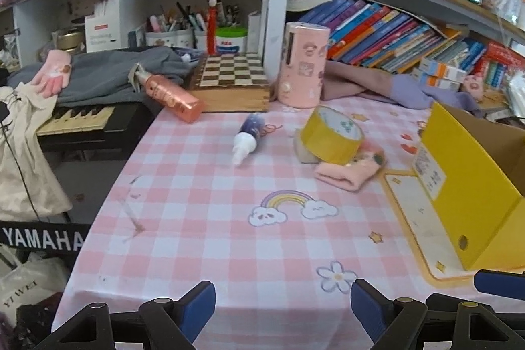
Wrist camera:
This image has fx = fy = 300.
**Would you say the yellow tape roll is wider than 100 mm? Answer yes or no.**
no

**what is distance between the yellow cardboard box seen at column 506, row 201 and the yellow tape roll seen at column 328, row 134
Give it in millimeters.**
about 227 mm

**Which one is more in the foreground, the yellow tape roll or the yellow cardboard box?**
the yellow cardboard box

